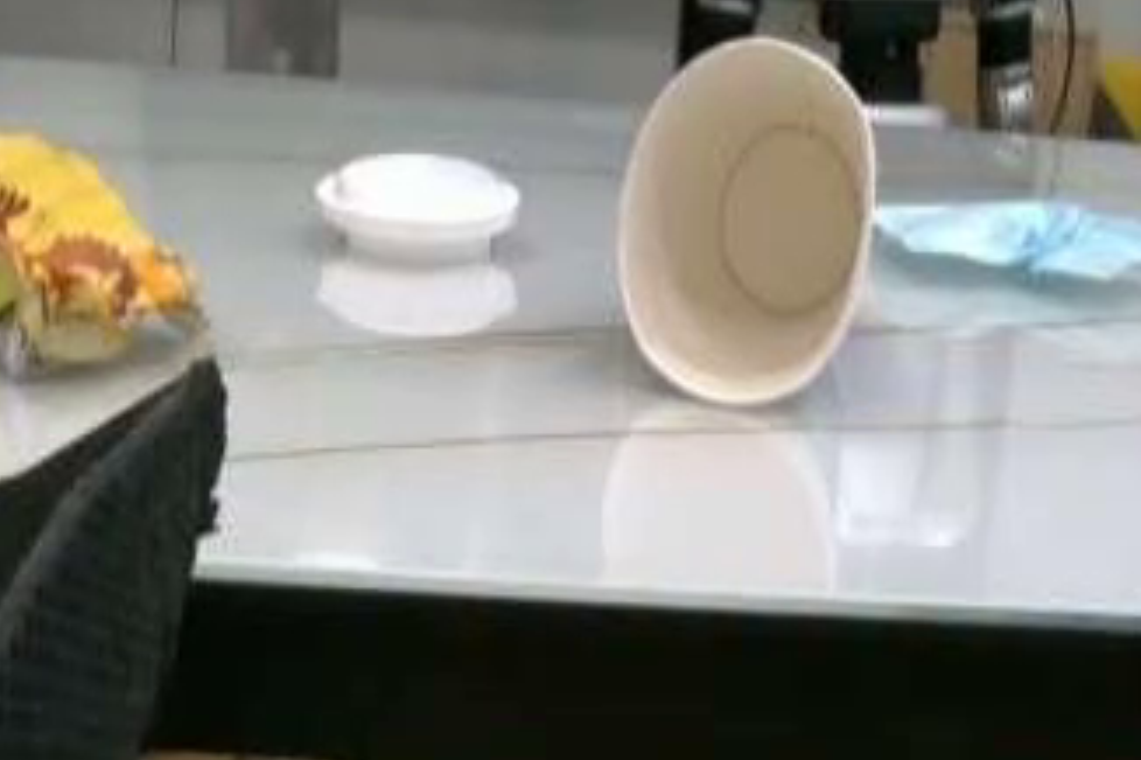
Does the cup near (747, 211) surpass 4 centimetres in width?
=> Yes.
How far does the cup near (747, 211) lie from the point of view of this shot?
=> Roughly 38.8 centimetres.
